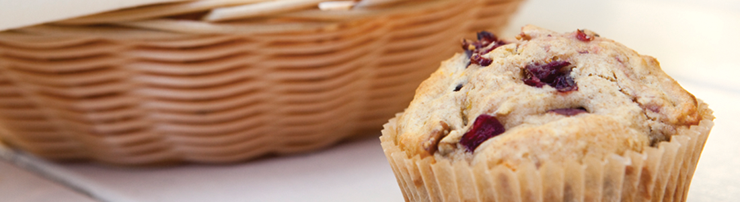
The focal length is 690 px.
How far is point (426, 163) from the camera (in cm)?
15.6
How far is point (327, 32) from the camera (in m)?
0.214
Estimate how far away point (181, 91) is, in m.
0.218
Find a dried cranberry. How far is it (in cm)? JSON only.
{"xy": [549, 75], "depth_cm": 16.3}
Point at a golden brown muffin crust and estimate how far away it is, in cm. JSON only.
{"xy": [529, 107], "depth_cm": 15.5}
